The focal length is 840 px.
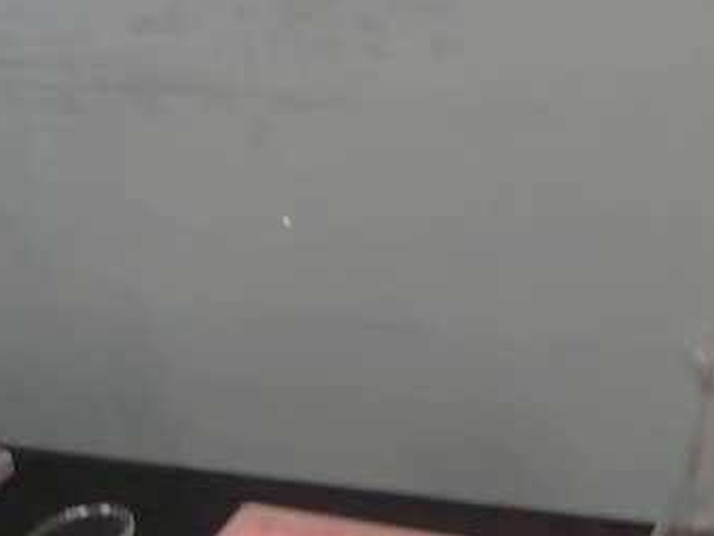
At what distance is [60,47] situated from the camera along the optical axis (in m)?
0.703

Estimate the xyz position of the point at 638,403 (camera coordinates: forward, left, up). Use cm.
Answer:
(63.7, -22.4, -10.8)

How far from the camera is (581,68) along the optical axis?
1.873 feet

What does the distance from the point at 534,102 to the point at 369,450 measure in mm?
337

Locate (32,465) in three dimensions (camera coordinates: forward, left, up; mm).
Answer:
(470, 173, -107)

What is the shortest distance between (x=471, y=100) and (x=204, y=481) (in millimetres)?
326

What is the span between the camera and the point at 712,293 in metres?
0.589

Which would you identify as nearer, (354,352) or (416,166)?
(416,166)

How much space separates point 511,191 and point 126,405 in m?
0.427

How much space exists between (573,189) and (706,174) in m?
0.095

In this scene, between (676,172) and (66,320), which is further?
(66,320)

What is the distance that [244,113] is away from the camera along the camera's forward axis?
0.669 metres

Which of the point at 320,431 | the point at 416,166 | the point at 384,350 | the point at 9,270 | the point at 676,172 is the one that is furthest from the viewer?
the point at 9,270

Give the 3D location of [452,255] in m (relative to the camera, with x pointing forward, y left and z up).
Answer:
(0.650, -0.075, 0.010)

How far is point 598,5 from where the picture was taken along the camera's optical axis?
55.4cm

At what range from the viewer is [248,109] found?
2.184 feet

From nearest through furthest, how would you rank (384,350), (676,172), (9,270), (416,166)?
1. (676,172)
2. (416,166)
3. (384,350)
4. (9,270)

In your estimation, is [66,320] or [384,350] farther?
[66,320]

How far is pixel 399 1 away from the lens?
599 millimetres

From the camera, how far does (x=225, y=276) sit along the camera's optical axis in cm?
72.5

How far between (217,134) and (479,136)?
210 mm

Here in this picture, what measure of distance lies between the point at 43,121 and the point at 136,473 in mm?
384

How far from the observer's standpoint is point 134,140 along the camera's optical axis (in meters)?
0.709
